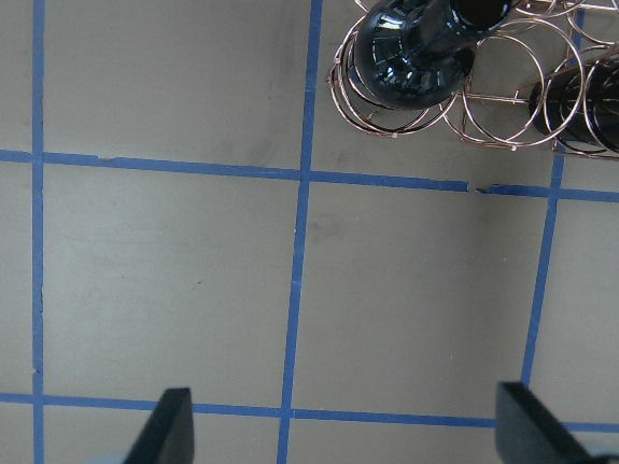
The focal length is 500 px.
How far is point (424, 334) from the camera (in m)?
0.490
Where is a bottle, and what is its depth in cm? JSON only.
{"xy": [417, 39], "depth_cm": 25.5}
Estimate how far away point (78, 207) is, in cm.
46.2
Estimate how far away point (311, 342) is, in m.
0.488
